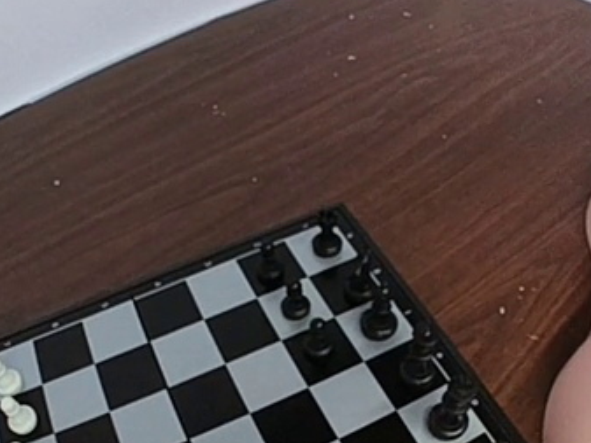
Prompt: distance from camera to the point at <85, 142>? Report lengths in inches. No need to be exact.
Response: approx. 18 inches

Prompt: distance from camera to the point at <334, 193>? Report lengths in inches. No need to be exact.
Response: approx. 16 inches

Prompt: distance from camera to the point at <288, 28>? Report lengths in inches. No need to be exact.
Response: approx. 23 inches

